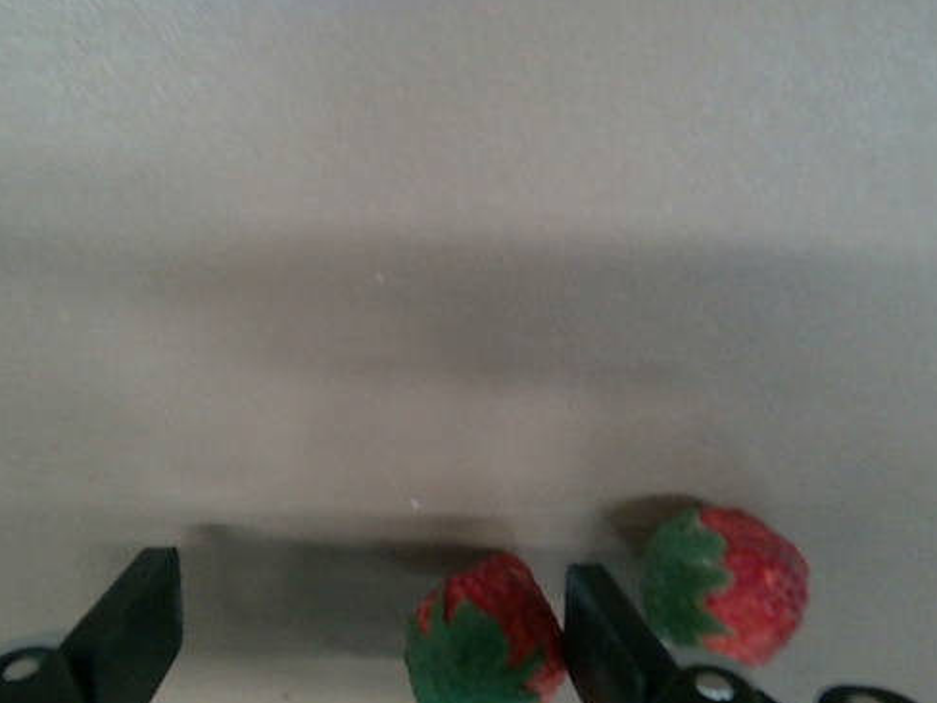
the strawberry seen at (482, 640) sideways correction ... 20 mm to the right
